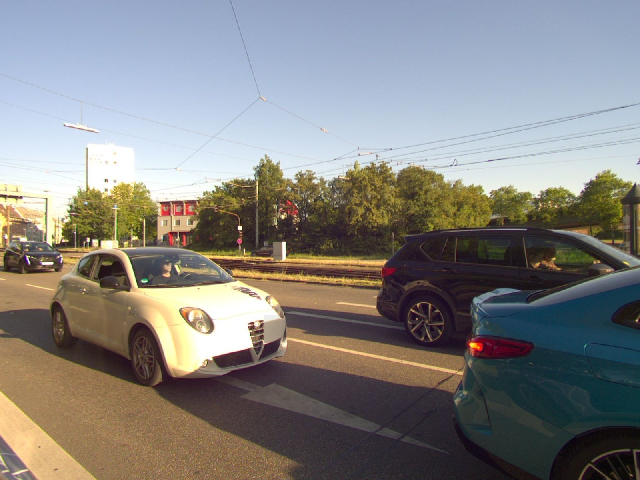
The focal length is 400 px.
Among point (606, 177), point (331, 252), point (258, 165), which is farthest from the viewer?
point (606, 177)

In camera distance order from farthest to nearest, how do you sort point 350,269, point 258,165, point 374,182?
1. point 258,165
2. point 374,182
3. point 350,269

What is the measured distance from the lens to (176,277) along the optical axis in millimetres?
6053

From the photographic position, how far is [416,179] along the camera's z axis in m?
49.8

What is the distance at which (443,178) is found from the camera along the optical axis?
165 feet

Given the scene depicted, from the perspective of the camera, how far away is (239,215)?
6803cm

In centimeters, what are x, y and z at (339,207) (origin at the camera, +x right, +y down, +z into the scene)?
(280, -464, 5863)

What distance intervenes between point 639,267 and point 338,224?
49.1 metres

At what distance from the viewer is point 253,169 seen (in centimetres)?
6238

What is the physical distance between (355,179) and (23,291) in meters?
39.4

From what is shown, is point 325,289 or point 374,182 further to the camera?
point 374,182

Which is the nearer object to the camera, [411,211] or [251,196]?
[411,211]

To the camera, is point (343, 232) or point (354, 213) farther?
point (343, 232)

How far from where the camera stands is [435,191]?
48.2m

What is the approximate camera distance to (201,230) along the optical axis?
70.1 metres

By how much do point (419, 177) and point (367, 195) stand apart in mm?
6654

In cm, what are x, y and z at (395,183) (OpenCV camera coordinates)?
(921, -676, 4914)

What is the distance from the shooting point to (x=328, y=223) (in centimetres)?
5230

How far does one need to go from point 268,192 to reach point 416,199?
2548 centimetres

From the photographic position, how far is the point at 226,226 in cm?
6464

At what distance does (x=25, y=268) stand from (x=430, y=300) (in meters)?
21.9

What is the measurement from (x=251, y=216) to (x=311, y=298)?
53174mm

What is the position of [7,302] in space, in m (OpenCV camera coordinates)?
(-8.41, 1.63, 10.41)
